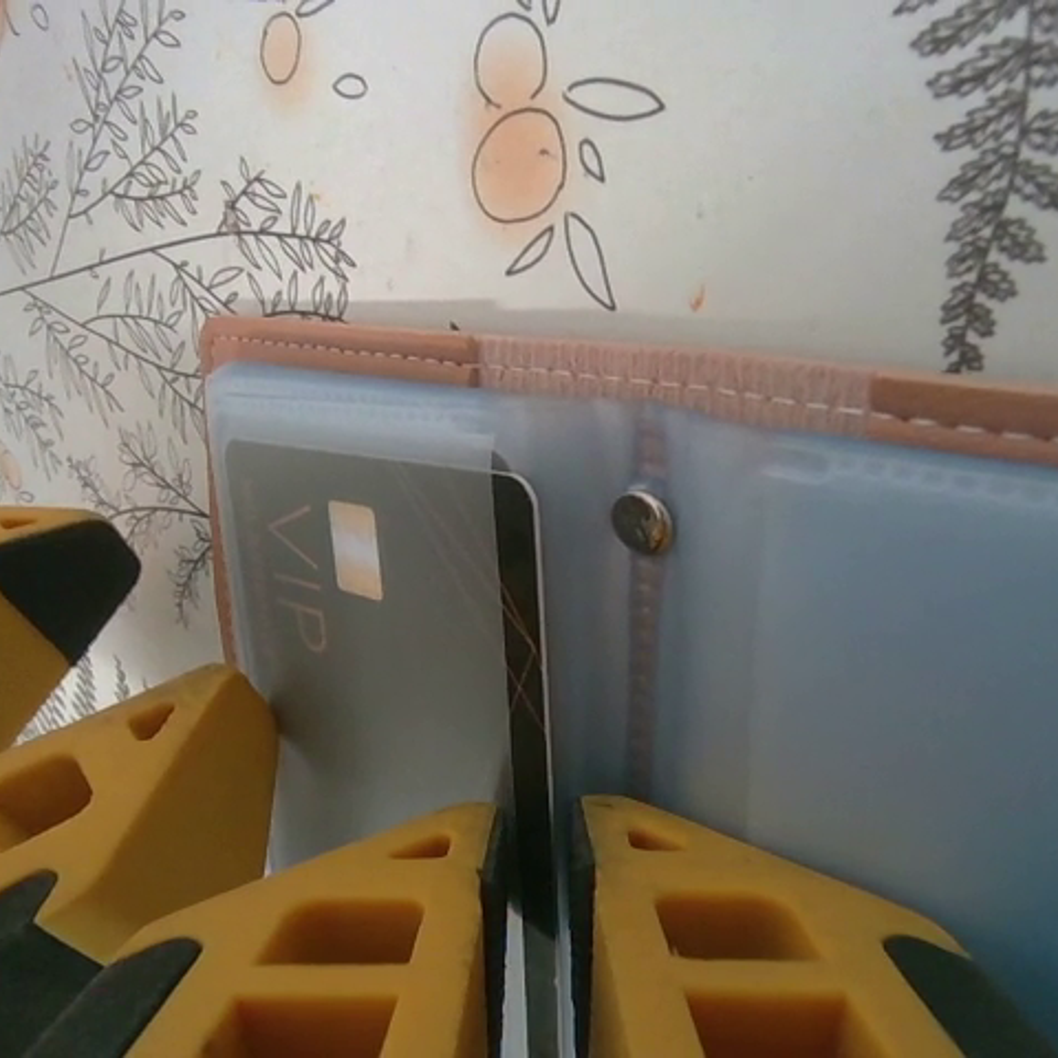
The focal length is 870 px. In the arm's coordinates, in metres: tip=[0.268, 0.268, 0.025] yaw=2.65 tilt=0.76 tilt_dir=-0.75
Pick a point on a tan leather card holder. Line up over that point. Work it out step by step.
Tan leather card holder: at (973, 411)
Going straight down, the gripper lands at: (538, 843)
Offset right in the picture ≈ 0.035 m
Offset up in the picture ≈ 0.049 m
Picture right, in the arm's axes = (cos(yaw), sin(yaw)) = (cos(2.65), sin(2.65)) = (-0.882, 0.472)
Picture up, in the arm's axes = (-sin(yaw), cos(yaw)) = (-0.472, -0.882)
Move = offset right * picture right + offset up * picture up = 0.035 * (-0.882, 0.472) + 0.049 * (-0.472, -0.882) = (-0.054, -0.027) m
Goal = tip + move = (0.268, 0.268) + (-0.054, -0.027) = (0.214, 0.241) m
Distance to move = sqrt((-0.054)^2 + (-0.027)^2) = 0.060 m
Already lined up (within 0.02 m)? 0.060 >= 0.02, so no
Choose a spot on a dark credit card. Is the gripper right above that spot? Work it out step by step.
Dark credit card: at (378, 596)
Going straight down, the gripper lands at: (538, 843)
Offset right in the picture ≈ -0.023 m
Offset up in the picture ≈ 0.023 m
Picture right, in the arm's axes = (cos(yaw), sin(yaw)) = (cos(2.65), sin(2.65)) = (-0.882, 0.472)
Picture up, in the arm's axes = (-sin(yaw), cos(yaw)) = (-0.472, -0.882)
Move = offset right * picture right + offset up * picture up = -0.023 * (-0.882, 0.472) + 0.023 * (-0.472, -0.882) = (0.009, -0.031) m
Goal = tip + move = (0.268, 0.268) + (0.009, -0.031) = (0.277, 0.237) m
Distance to move = sqrt(0.009^2 + (-0.031)^2) = 0.032 m
Lined up (within 0.02 m)? 0.032 >= 0.02, so no
